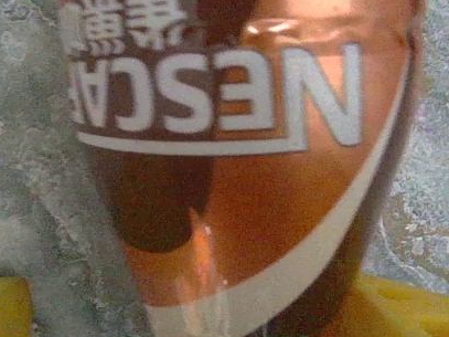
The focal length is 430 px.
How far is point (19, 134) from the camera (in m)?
0.094
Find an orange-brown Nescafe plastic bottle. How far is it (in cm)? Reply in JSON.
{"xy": [244, 90], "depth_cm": 5.5}
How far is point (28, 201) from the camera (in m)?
0.094
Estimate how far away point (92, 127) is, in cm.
6.4
